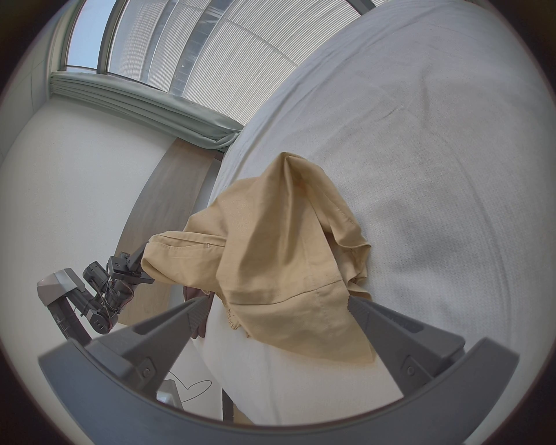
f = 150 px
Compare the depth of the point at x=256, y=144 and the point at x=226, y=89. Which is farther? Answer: The point at x=226, y=89 is the farther one.
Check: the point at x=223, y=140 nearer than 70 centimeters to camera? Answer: No
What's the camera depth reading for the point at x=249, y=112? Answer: It's about 107.7 centimeters away.
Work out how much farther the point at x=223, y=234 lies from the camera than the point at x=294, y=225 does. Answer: 11.0 centimeters.
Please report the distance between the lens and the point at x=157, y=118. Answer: That's 84.6 centimeters.
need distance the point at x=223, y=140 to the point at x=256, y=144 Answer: Roughly 80.2 centimeters.
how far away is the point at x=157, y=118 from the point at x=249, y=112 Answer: Roughly 76.8 centimeters in a straight line.
